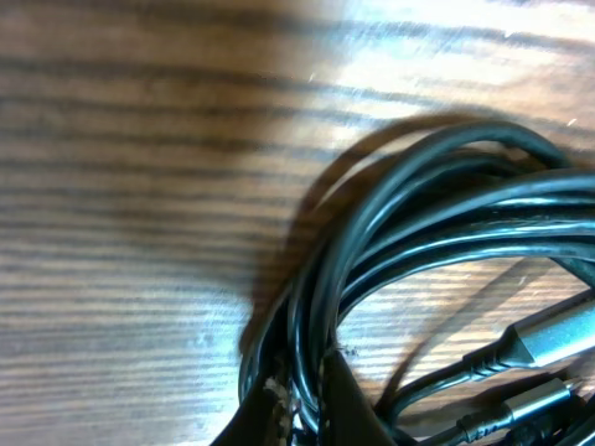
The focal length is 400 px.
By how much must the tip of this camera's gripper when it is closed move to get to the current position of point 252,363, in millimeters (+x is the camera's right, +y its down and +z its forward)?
(-14, 2, 7)

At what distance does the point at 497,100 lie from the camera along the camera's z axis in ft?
0.256

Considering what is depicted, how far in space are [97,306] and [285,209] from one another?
0.049 metres

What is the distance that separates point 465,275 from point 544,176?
32 mm

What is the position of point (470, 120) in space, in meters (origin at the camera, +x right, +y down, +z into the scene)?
(0.035, -0.021, 0.080)

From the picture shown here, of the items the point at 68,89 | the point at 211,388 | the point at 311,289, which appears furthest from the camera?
the point at 211,388

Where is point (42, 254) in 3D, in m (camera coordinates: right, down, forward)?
(-0.053, 0.007, 0.085)

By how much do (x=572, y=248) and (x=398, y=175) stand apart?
48 millimetres

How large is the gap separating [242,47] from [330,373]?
61mm

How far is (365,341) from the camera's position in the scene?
110mm

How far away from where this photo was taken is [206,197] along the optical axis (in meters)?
0.082

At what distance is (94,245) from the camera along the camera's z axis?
0.085 meters

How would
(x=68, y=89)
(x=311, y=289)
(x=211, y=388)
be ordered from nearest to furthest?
(x=68, y=89)
(x=311, y=289)
(x=211, y=388)

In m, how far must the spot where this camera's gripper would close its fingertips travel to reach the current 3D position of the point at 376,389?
0.038

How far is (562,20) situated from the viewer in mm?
71

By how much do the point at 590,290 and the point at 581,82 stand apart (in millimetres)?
64

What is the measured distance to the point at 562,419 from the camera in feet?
0.435

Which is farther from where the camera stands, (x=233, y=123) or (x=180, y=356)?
(x=180, y=356)

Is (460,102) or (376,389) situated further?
(376,389)

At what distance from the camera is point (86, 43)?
6.6 centimetres

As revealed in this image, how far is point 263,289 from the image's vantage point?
0.316 ft

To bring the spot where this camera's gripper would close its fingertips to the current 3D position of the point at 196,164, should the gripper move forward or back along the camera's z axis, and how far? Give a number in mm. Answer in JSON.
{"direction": "back", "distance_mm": 17}

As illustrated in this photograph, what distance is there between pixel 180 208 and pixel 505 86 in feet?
0.226

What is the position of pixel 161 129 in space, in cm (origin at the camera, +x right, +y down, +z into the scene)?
(-2.5, -1.7, 7.4)

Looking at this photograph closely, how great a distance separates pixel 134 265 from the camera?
3.49 inches

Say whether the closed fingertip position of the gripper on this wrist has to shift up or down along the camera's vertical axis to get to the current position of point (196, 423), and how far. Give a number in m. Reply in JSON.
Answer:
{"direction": "down", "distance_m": 0.025}

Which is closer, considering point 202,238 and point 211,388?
point 202,238
